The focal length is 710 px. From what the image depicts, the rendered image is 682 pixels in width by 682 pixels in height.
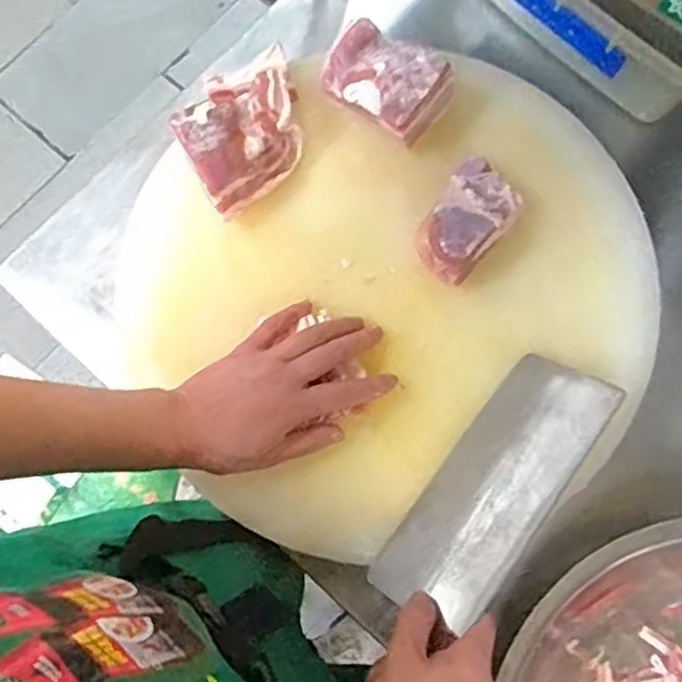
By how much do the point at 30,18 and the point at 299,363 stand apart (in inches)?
61.38

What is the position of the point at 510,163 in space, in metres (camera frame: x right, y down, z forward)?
(0.152, -0.160, 0.636)

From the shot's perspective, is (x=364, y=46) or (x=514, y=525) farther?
(x=364, y=46)

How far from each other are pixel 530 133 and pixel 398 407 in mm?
277

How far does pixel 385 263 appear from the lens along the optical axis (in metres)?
0.614

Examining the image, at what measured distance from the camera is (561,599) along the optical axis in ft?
1.720

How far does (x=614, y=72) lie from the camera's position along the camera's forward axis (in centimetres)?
66.5

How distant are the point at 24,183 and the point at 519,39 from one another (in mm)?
1295

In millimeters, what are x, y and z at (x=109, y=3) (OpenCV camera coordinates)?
(-555, -810, 1698)

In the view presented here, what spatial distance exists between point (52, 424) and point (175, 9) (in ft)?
4.883

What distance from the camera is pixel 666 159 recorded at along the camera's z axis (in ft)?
2.308

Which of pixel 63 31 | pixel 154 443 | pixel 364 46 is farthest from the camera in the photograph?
pixel 63 31

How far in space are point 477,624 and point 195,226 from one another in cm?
39.6

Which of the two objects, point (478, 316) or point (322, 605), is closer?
point (478, 316)

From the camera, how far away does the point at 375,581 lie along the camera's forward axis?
551 mm

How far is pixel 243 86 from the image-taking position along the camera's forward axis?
619mm

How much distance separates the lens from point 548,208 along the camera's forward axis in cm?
62.6

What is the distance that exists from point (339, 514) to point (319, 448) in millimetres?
57

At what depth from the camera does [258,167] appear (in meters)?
0.602

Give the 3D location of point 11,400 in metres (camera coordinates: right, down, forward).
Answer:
(-0.197, 0.036, 0.424)

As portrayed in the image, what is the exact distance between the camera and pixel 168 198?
2.081 ft

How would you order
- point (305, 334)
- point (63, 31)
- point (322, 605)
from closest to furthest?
1. point (305, 334)
2. point (322, 605)
3. point (63, 31)
